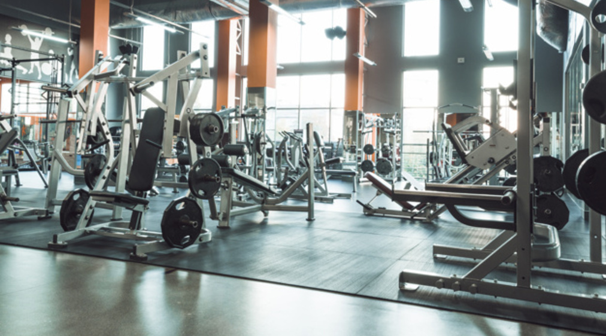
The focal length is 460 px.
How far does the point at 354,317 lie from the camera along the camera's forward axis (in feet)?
6.24

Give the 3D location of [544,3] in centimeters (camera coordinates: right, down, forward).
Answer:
(274, -187, 520)

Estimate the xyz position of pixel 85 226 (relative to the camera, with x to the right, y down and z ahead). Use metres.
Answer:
(-1.65, 0.45, 3.49)

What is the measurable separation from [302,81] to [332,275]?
12.4m

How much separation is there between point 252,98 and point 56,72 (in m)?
4.29

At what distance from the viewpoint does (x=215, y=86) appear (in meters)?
14.7

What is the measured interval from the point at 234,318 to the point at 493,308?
44.5 inches

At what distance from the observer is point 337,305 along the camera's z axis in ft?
6.73

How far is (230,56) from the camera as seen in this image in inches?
543

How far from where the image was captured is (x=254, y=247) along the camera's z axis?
3.35 m

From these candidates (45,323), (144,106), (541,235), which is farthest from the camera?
(144,106)

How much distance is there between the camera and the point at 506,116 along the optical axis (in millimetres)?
9023

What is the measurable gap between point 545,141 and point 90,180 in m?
3.95

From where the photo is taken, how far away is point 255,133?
226 inches

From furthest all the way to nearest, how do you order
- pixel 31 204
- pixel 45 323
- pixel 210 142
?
pixel 31 204, pixel 210 142, pixel 45 323

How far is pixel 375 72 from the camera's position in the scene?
13.6m

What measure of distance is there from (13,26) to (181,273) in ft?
43.7

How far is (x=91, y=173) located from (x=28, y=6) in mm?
11182

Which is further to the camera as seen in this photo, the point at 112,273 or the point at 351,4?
the point at 351,4

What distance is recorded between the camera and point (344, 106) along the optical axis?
1277cm

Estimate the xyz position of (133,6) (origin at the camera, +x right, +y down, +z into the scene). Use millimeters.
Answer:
(-4467, -4262, 12078)

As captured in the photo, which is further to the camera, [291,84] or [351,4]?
[291,84]

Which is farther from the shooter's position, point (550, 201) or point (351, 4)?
point (351, 4)
